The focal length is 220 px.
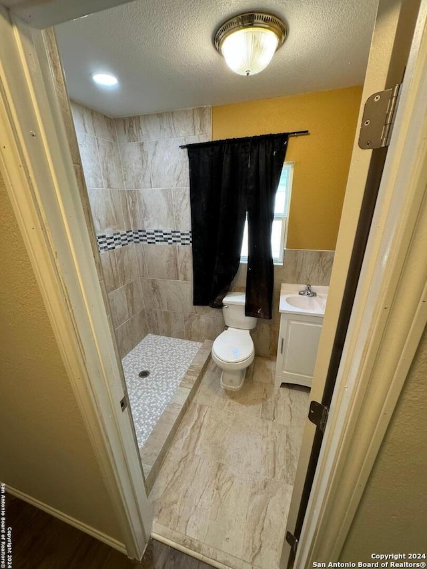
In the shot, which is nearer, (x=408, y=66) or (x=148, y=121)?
(x=408, y=66)

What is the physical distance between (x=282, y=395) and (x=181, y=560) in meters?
1.22

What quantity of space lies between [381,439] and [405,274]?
0.38 meters

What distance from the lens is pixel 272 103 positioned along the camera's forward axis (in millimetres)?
1706

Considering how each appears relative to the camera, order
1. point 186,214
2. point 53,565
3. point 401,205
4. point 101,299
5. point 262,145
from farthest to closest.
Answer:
point 186,214, point 262,145, point 53,565, point 101,299, point 401,205

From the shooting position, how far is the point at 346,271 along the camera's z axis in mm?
520

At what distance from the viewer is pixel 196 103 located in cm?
177

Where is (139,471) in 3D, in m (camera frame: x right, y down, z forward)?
(-0.33, 0.84, 0.99)

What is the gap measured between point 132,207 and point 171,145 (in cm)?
71

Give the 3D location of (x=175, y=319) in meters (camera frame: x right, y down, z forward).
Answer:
(-0.45, 0.41, 2.61)

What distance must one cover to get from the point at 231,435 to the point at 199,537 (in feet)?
1.86

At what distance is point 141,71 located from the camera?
4.31 feet

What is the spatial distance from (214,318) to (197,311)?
0.69ft

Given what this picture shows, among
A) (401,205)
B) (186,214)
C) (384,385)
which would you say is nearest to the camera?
(401,205)

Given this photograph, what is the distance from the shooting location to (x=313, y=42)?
1.11m

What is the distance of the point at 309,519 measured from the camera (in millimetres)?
745

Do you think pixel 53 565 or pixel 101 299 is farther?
pixel 53 565

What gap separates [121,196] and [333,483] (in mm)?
2495

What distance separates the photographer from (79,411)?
0.75 m

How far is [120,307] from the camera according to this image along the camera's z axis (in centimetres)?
229

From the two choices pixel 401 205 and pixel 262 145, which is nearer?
pixel 401 205

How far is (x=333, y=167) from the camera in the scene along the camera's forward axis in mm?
1742

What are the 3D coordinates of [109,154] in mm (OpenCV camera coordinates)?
(-967, -1213, 2057)
